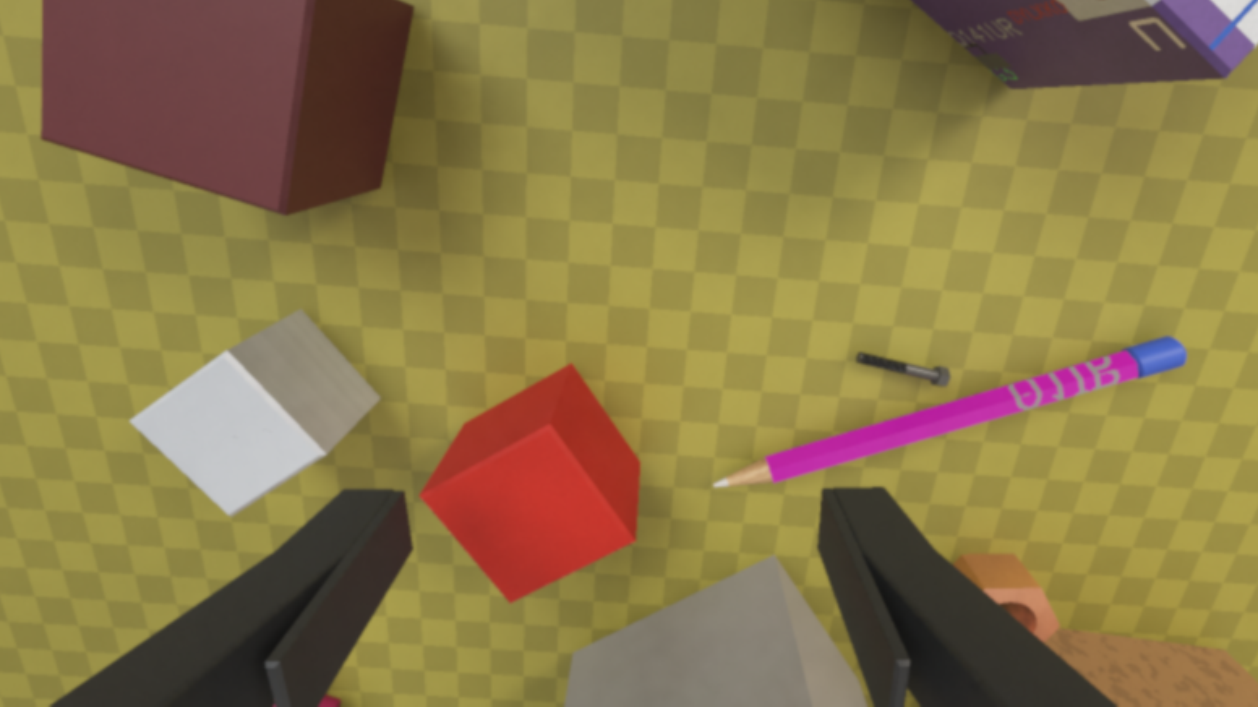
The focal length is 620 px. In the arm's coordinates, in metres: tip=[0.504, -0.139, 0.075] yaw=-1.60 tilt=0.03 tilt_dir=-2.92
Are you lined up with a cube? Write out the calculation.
Cube: pixel (539, 485)
Where the gripper would land: (628, 393)
Gap right in the image: about -0.017 m
Gap up in the image: about -0.004 m
Image right, in the arm's axes = (cos(yaw), sin(yaw)) = (cos(-1.60), sin(-1.60)) = (-0.029, -1.000)
Image up, in the arm's axes = (-sin(yaw), cos(yaw)) = (1.000, -0.029)
Move = gap right * image right + gap up * image up = -0.017 * (-0.029, -1.000) + (-0.004) * (1.000, -0.029) = (-0.004, 0.017) m
Goal = tip + move = (0.504, -0.139) + (-0.004, 0.017) = (0.500, -0.122) m
Distance to move = sqrt((-0.004)^2 + 0.017^2) = 0.017 m
Lined up (within 0.02 m)? 0.017 < 0.02, so yes
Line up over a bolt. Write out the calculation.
Bolt: pixel (907, 368)
Where the gripper would land: (628, 393)
Gap right in the image: about 0.069 m
Gap up in the image: about 0.008 m
Image right, in the arm's axes = (cos(yaw), sin(yaw)) = (cos(-1.60), sin(-1.60)) = (-0.029, -1.000)
Image up, in the arm's axes = (-sin(yaw), cos(yaw)) = (1.000, -0.029)
Move = gap right * image right + gap up * image up = 0.069 * (-0.029, -1.000) + 0.008 * (1.000, -0.029) = (0.006, -0.069) m
Goal = tip + move = (0.504, -0.139) + (0.006, -0.069) = (0.510, -0.208) m
Distance to move = sqrt(0.006^2 + (-0.069)^2) = 0.069 m
Already lined up (within 0.02 m)? 0.069 >= 0.02, so no
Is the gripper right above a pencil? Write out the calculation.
Pencil: pixel (965, 412)
Where the gripper would land: (628, 393)
Gap right in the image: about 0.083 m
Gap up in the image: about -0.003 m
Image right, in the arm's axes = (cos(yaw), sin(yaw)) = (cos(-1.60), sin(-1.60)) = (-0.029, -1.000)
Image up, in the arm's axes = (-sin(yaw), cos(yaw)) = (1.000, -0.029)
Move = gap right * image right + gap up * image up = 0.083 * (-0.029, -1.000) + (-0.003) * (1.000, -0.029) = (-0.005, -0.083) m
Goal = tip + move = (0.504, -0.139) + (-0.005, -0.083) = (0.499, -0.222) m
Distance to move = sqrt((-0.005)^2 + (-0.083)^2) = 0.083 m
Lined up (within 0.02 m)? 0.083 >= 0.02, so no
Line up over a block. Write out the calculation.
Block: pixel (219, 64)
Where the gripper would land: (628, 393)
Gap right in the image: about -0.060 m
Gap up in the image: about 0.077 m
Image right, in the arm's axes = (cos(yaw), sin(yaw)) = (cos(-1.60), sin(-1.60)) = (-0.029, -1.000)
Image up, in the arm's axes = (-sin(yaw), cos(yaw)) = (1.000, -0.029)
Move = gap right * image right + gap up * image up = -0.060 * (-0.029, -1.000) + 0.077 * (1.000, -0.029) = (0.079, 0.058) m
Goal = tip + move = (0.504, -0.139) + (0.079, 0.058) = (0.583, -0.081) m
Distance to move = sqrt(0.079^2 + 0.058^2) = 0.098 m
Already lined up (within 0.02 m)? 0.098 >= 0.02, so no
